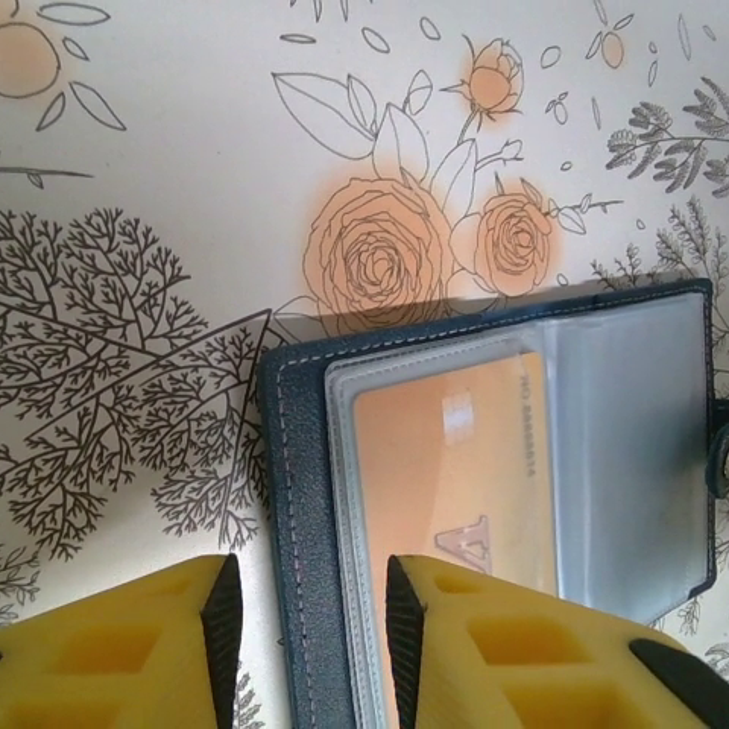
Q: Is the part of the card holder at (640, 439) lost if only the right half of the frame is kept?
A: no
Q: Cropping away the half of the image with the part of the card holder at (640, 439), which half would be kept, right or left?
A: left
